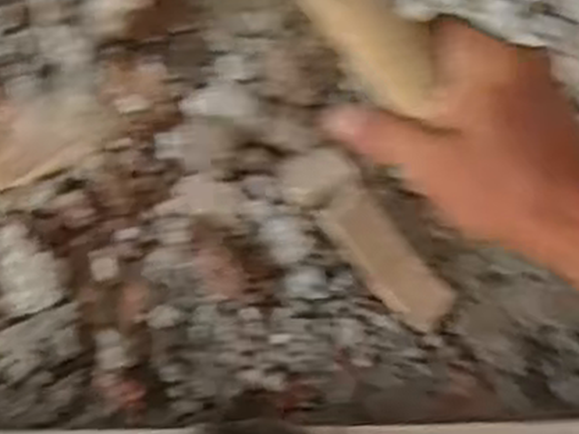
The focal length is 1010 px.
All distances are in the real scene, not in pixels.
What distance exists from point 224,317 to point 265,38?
0.573 ft

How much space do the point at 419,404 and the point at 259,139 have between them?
19.2 cm

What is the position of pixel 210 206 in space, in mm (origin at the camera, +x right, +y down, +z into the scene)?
(-46, -6, 596)

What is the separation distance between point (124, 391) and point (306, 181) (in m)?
0.167

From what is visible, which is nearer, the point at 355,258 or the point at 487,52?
the point at 487,52

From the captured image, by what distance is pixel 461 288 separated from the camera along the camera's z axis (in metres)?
0.660

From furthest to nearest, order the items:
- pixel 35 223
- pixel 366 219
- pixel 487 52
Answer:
pixel 366 219
pixel 35 223
pixel 487 52

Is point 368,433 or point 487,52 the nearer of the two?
point 487,52

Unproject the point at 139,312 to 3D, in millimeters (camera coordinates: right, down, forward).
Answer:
(-87, 56, 583)

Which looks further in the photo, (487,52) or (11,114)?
(11,114)

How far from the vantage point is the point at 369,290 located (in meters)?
0.627

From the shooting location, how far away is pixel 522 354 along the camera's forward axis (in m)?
0.670

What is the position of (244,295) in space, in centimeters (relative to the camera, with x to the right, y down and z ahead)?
(-2.7, 4.7, 60.0)

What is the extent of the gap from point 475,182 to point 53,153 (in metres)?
0.257

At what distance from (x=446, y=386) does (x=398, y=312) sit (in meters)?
0.054

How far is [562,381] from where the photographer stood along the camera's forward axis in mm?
664

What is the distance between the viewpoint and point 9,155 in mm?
569

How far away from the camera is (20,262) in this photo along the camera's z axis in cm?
55.4

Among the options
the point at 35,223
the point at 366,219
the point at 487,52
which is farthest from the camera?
the point at 366,219

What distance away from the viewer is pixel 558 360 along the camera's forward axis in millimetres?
667

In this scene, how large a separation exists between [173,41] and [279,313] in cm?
17.7

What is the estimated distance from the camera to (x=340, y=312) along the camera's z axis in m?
0.625

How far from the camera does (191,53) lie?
0.612 metres
